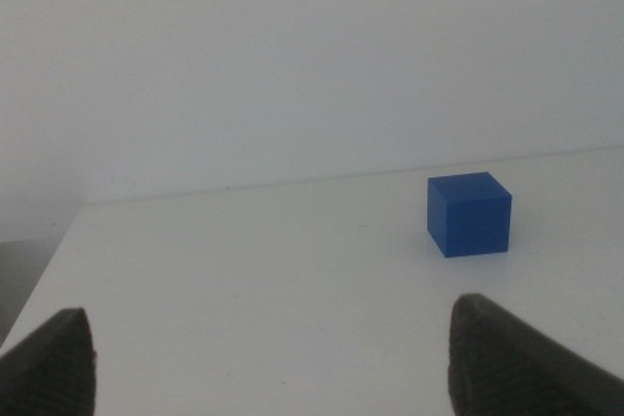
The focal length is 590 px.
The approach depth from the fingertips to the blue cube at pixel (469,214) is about thirteen inches.
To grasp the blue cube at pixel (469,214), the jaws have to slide right.
